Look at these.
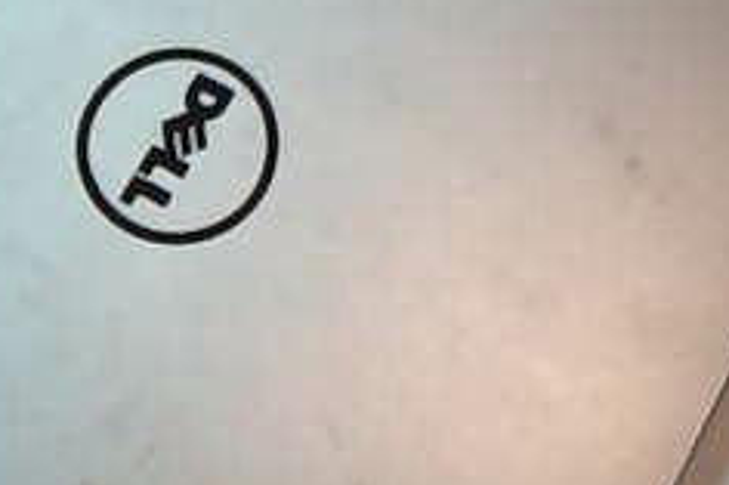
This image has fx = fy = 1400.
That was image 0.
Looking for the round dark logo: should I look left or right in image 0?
Left
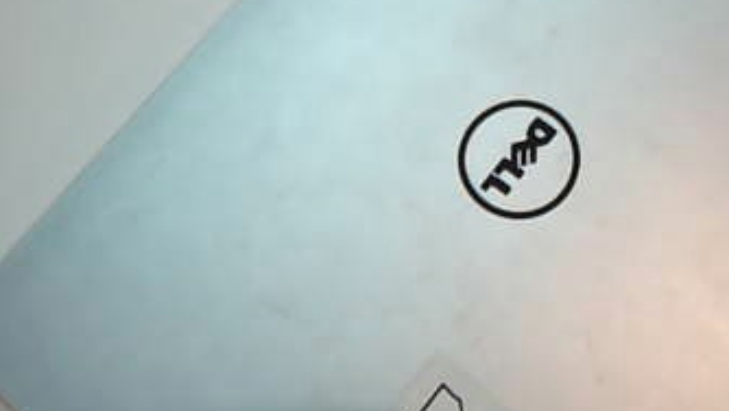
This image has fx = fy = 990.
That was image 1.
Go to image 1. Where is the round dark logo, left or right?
Right
